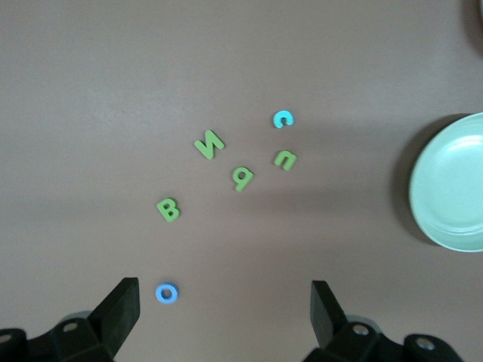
How far ahead of your fingertips is the small green letter located at (242, 175), counting only the way the gripper faces?
[a] 16.9 in [b] 10.0 in
b
What's the straight-line gap from fingertip to the green plate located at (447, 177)?
[a] 8.5 in [b] 15.8 in [c] 29.3 in [d] 54.3 in
b
Which side of the fingers is the small green letter located at (242, 175) on, and how far over?
0.3 in right
